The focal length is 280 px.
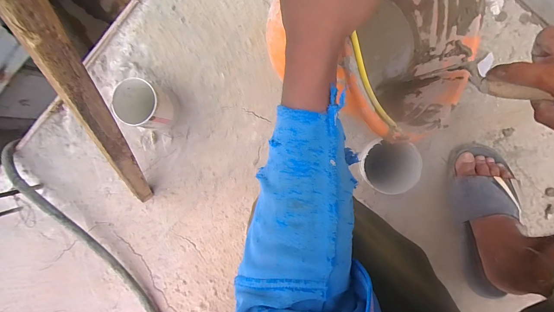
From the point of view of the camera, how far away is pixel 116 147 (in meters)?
0.363

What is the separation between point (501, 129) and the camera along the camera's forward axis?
21.57 inches

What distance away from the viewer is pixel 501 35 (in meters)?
0.534

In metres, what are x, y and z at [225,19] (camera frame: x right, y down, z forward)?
(-0.110, -0.292, 0.598)

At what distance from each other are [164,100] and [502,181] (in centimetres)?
66.5

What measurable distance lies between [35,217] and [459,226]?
0.906 m

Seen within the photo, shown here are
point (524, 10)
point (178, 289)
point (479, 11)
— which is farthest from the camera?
point (178, 289)

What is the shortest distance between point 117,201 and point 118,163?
1.019 feet

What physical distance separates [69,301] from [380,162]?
819 mm

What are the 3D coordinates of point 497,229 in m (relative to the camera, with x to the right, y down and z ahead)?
(0.363, 0.120, 0.460)

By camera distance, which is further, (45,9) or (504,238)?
(504,238)

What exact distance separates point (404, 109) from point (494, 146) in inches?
10.13

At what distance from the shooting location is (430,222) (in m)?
0.584

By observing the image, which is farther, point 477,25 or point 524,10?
point 524,10

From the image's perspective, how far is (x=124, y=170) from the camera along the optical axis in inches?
16.98

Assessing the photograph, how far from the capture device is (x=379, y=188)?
1.835ft

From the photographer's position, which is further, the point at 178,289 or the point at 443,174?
the point at 178,289

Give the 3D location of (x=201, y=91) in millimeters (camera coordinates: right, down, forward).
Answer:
(-165, -141, 611)

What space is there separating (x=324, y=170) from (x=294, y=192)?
3.2 cm

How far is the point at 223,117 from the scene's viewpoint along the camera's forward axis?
24.07 inches

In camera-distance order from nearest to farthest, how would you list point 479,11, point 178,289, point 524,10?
point 479,11 → point 524,10 → point 178,289

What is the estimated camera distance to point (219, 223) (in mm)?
633

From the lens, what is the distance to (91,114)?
28.4 centimetres
